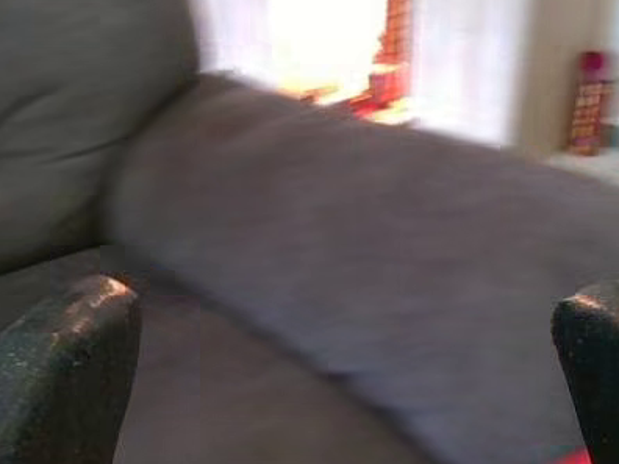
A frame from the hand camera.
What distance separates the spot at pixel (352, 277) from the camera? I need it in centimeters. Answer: From where the picture was taken, the spot at pixel (352, 277) is about 47.6 centimeters away.
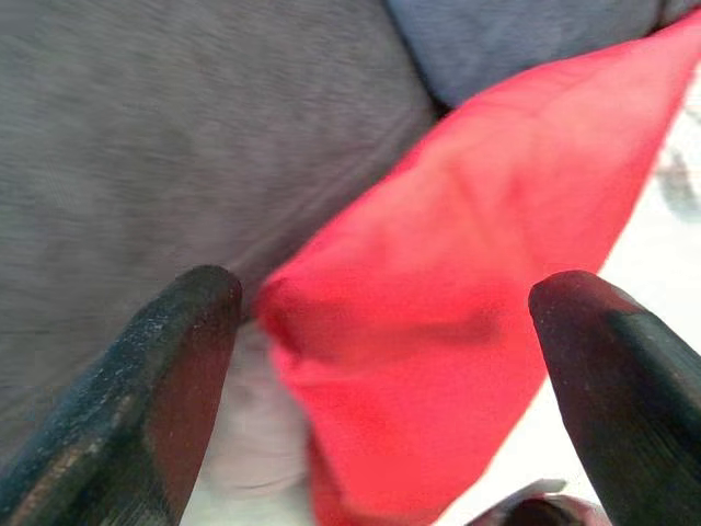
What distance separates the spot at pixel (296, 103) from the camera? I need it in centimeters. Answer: From where the picture was taken, the spot at pixel (296, 103) is about 17.7 centimeters away.
